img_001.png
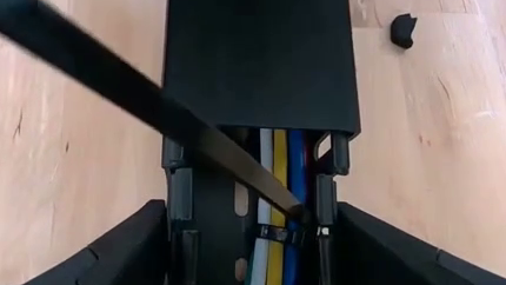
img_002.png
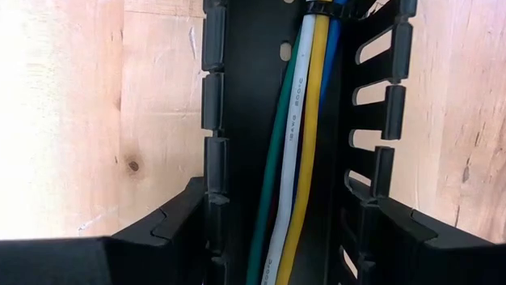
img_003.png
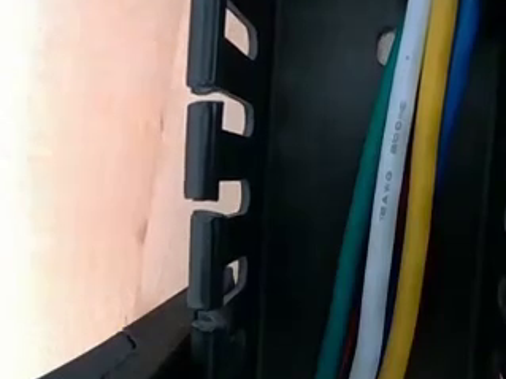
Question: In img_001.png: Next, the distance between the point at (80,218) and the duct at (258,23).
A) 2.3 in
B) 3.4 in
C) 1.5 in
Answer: B

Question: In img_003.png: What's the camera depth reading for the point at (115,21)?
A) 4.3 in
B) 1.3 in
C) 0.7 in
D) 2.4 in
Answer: A

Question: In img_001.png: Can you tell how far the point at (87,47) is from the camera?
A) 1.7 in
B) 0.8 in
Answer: A

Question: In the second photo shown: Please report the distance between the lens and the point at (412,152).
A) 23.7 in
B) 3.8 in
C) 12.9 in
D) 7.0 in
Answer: B

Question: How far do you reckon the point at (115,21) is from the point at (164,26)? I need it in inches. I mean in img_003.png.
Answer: 0.4 in.

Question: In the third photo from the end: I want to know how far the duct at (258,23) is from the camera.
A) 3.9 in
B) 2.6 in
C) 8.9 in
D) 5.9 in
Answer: A

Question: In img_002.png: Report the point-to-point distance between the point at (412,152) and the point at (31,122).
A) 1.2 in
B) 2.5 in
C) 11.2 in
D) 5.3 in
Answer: D

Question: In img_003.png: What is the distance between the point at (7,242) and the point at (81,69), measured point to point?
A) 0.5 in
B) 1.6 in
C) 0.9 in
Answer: B

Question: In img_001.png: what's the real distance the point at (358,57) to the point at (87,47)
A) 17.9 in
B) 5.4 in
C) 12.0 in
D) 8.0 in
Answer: B

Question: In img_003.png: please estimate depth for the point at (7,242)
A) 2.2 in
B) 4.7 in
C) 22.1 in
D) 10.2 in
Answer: B

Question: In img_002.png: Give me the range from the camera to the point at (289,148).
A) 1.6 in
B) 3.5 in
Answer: B

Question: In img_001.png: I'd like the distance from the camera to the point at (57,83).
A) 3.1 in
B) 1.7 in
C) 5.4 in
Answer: C

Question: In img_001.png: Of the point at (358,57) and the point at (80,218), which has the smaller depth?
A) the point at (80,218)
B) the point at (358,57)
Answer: A

